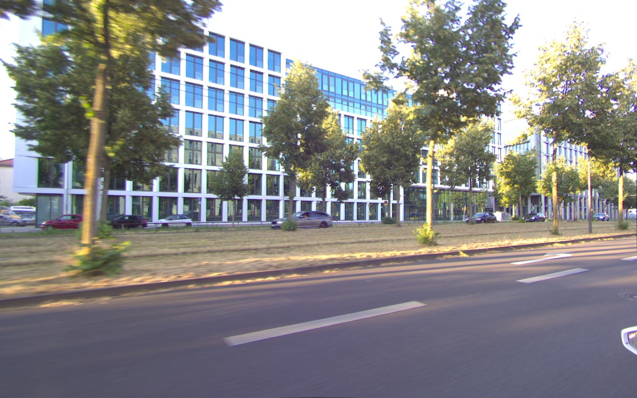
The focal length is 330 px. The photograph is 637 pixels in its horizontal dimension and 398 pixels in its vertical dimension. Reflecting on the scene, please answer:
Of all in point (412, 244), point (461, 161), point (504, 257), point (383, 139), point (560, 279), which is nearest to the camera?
point (560, 279)

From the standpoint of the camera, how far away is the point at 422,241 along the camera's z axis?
1157 cm

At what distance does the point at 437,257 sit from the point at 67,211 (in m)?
38.0

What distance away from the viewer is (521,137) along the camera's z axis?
19.1 metres

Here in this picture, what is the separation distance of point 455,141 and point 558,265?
967 inches

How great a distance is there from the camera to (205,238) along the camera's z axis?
1439 centimetres

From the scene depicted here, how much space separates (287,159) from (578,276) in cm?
1581

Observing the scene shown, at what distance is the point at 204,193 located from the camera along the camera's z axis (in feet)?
134

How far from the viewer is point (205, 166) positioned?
135 ft

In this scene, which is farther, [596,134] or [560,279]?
[596,134]

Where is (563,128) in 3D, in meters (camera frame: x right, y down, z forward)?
(12.61, -3.66, 16.99)

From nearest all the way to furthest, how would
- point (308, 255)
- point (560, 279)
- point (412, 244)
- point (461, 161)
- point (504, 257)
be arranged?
1. point (560, 279)
2. point (308, 255)
3. point (504, 257)
4. point (412, 244)
5. point (461, 161)

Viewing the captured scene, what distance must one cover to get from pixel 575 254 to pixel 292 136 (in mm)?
14526

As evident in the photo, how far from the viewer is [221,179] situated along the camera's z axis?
1207 inches

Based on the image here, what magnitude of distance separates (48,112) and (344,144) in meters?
23.9

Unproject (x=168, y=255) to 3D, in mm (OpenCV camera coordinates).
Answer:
(-4334, 1483, 9301)

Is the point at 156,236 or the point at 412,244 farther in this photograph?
the point at 156,236

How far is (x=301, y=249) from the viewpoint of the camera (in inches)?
430

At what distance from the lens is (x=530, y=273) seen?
733cm

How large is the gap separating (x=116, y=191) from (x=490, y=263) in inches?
1504

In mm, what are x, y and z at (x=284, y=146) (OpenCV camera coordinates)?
(-2549, -3709, 22733)

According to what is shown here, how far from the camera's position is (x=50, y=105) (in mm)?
13485

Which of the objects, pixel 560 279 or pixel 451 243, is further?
pixel 451 243
